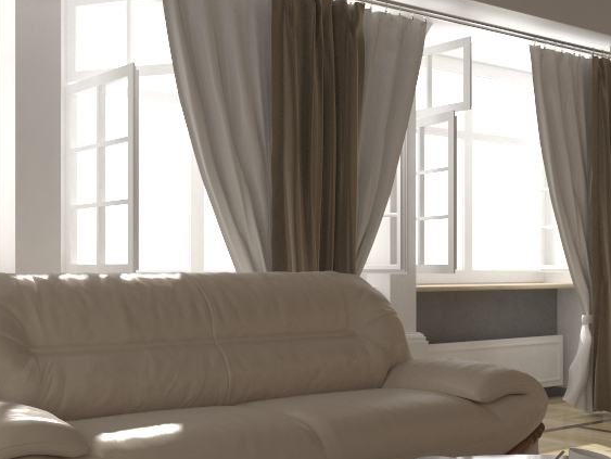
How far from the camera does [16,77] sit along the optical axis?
13.4ft

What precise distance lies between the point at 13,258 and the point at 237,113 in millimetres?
1152

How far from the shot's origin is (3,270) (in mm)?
4156

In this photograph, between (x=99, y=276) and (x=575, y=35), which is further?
(x=575, y=35)

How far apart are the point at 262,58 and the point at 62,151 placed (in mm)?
1094

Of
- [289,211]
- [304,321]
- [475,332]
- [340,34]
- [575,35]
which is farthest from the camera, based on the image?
[475,332]

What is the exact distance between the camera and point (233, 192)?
430 centimetres

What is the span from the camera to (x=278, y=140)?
4375mm

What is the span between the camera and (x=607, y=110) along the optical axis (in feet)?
19.1

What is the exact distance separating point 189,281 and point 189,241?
173 centimetres

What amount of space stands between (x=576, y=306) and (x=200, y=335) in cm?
408

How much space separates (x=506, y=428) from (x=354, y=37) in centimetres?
215

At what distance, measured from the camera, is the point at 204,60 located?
13.9 feet

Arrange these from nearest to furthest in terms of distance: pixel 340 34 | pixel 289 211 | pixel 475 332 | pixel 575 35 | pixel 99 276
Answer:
pixel 99 276
pixel 289 211
pixel 340 34
pixel 575 35
pixel 475 332

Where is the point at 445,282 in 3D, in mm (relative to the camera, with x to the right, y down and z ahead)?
(918, 349, 6272)

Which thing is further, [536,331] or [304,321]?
[536,331]

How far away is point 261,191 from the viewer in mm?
4387

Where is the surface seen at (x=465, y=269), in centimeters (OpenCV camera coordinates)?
(106, 27, 639)

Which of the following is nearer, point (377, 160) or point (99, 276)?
point (99, 276)

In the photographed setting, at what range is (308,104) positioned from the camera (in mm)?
4459

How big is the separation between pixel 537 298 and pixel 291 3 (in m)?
3.19

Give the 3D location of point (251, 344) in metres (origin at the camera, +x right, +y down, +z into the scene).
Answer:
(-0.19, 0.40, 3.36)

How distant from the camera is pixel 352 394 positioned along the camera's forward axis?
3.26 meters
